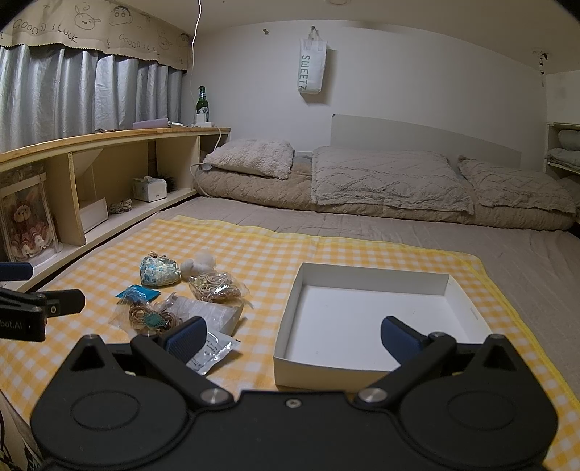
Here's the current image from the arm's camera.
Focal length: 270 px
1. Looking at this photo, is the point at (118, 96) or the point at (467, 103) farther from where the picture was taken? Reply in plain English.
The point at (467, 103) is further.
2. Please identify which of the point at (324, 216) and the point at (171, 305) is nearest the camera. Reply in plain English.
The point at (171, 305) is closer.
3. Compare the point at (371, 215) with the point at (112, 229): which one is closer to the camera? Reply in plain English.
Looks like the point at (112, 229).
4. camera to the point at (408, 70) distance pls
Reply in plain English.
The camera is 109.4cm from the point at (408, 70).
